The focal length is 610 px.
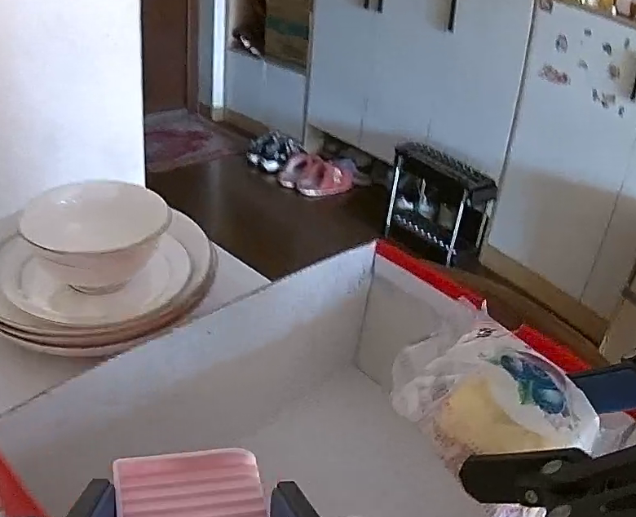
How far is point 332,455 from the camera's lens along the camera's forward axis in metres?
0.379

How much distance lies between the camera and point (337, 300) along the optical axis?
15.50 inches

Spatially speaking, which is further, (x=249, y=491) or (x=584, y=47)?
(x=584, y=47)

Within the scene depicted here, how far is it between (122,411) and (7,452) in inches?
2.53

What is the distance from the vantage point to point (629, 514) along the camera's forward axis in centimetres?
12.8

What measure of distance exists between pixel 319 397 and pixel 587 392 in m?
0.229

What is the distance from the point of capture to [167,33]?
2.940 m

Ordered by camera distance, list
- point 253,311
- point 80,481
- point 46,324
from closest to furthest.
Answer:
1. point 80,481
2. point 253,311
3. point 46,324

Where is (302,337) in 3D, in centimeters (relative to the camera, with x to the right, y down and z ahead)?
(-1.0, 4.9, 38.2)

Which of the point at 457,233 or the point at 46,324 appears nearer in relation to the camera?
the point at 46,324

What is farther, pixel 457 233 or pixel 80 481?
pixel 457 233

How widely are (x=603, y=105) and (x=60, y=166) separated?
1.512 meters

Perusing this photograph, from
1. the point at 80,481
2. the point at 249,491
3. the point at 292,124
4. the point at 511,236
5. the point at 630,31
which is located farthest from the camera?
the point at 292,124

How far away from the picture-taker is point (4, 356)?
0.414m

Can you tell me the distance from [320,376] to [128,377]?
0.169 meters

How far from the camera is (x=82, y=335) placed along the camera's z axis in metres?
0.383

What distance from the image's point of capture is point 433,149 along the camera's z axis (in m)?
2.212

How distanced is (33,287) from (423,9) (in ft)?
6.492

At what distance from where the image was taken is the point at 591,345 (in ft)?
5.704

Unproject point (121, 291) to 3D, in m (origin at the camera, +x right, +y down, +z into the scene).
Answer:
(-0.149, 0.024, 0.449)

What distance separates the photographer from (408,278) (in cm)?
39.5

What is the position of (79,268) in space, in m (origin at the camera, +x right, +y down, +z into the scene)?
(-0.166, 0.005, 0.406)

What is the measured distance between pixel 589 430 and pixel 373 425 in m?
0.209
